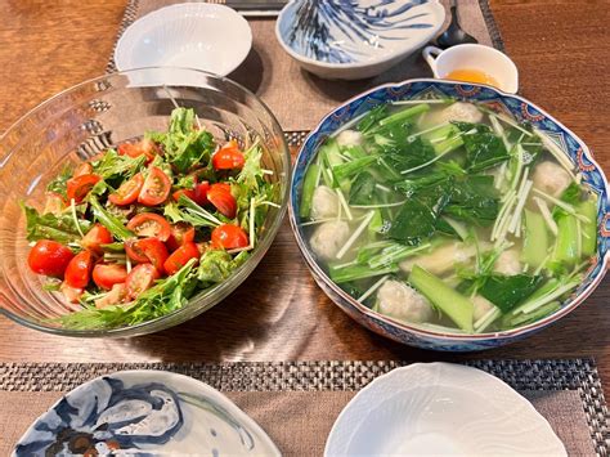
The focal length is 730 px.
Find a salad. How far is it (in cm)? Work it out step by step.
Position in the image: (149, 224)
Endpoints: (46, 283), (260, 165)
Apparent span = √((260 − 46)² + (283 − 165)²) = 244 px
Real span ≈ 18.1 cm
Depth = focal length × real span ÷ apparent span = 730 × 18.1 ÷ 244 = 54.2 cm
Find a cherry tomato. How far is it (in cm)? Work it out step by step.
Position in the image: (49, 258)
Endpoints: (27, 258), (72, 258)
Apparent span = 72 − 27 = 45 px
Real span ≈ 3.3 cm
Depth = focal length × real span ÷ apparent span = 730 × 3.3 ÷ 45 = 53.5 cm
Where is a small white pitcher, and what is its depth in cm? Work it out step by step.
Position in the image: (474, 62)
Endpoints: (422, 52), (517, 74)
Apparent span = √((517 − 422)² + (74 − 52)²) = 98 px
Real span ≈ 8.8 cm
Depth = focal length × real span ÷ apparent span = 730 × 8.8 ÷ 98 = 65.6 cm
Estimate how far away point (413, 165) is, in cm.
56.8
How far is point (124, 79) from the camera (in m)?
0.624
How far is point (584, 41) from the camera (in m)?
0.703
